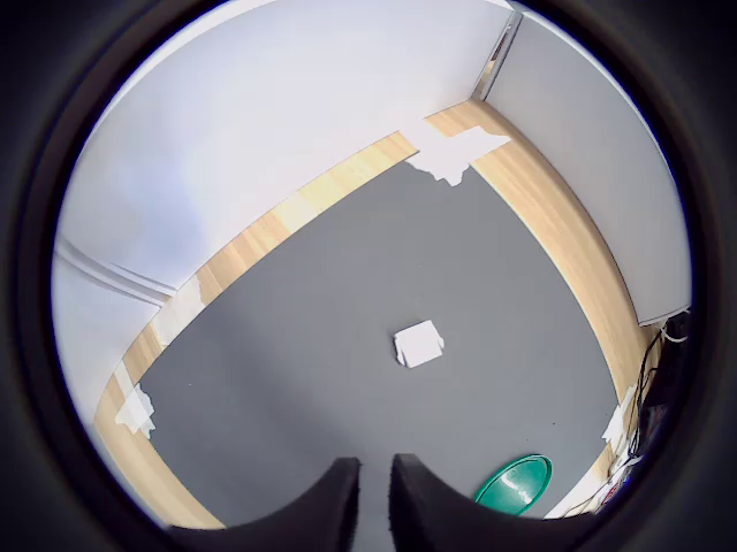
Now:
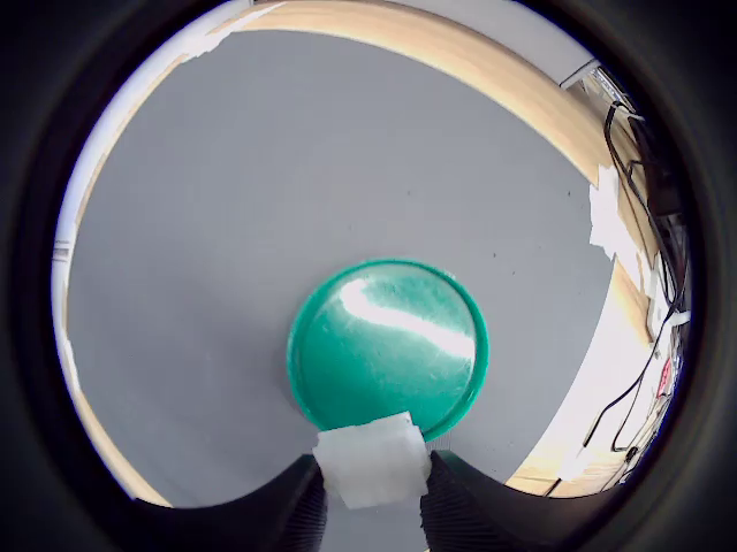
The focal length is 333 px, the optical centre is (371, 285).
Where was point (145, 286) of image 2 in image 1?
[387, 446]
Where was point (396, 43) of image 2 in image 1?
[583, 295]
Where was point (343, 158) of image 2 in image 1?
[538, 400]
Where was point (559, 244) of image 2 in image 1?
[589, 441]
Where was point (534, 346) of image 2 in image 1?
[558, 484]
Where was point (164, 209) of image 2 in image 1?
[422, 396]
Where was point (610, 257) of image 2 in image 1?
[607, 441]
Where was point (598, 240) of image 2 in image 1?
[605, 435]
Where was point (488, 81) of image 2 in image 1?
[608, 339]
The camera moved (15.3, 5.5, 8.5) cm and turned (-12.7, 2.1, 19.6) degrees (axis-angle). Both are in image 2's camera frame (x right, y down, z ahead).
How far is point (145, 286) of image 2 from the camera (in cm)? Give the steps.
Match in image 1: (387, 446)
Lens distortion: too large to triangulate
Estimated depth ≈ 12.9 cm
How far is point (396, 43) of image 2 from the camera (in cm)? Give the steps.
Match in image 1: (583, 295)
Lens distortion: too large to triangulate
Estimated depth ≈ 14.5 cm
